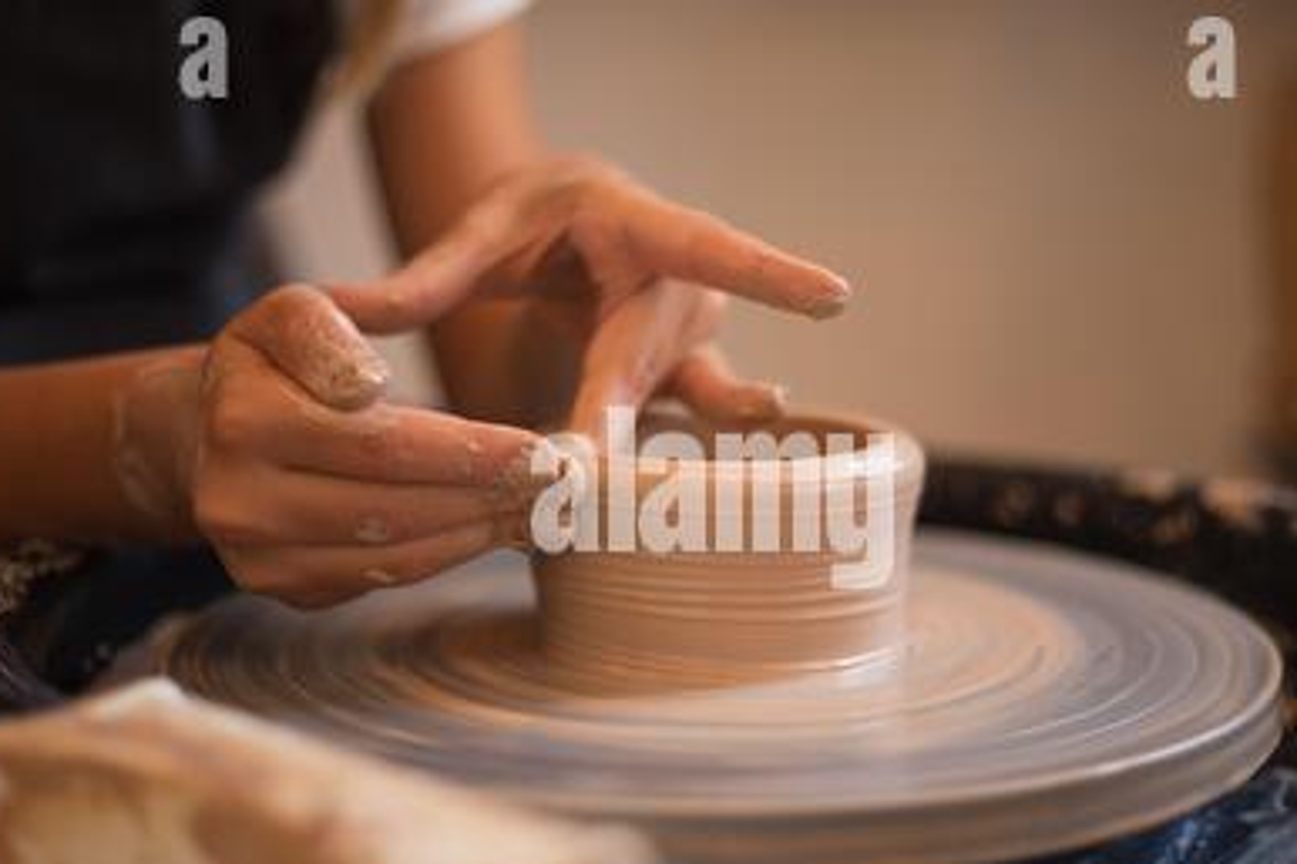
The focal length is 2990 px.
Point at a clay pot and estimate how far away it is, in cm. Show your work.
Position in the image: (737, 553)
Edge pixels: (539, 603), (915, 509)
Size in pixels = sqrt((915 - 539)**2 + (603 - 509)**2) = 388 px
Real size ~ 10.5 cm
Distance from the camera = focal length * real size / size in pixels = 2990 * 10.5 / 388 = 80.9 cm
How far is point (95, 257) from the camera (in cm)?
107.7
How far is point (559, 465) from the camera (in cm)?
78.4
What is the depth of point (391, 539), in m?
0.796
